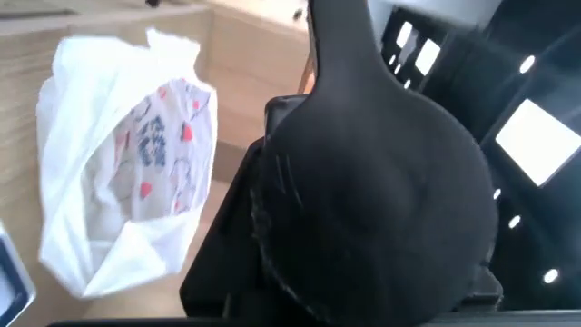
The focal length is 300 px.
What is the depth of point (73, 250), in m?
0.352
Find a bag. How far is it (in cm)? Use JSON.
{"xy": [127, 192], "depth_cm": 50.8}
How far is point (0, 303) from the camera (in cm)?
25.3
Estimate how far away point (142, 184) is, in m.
0.517
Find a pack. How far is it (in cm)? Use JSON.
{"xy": [156, 154], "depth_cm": 50.7}
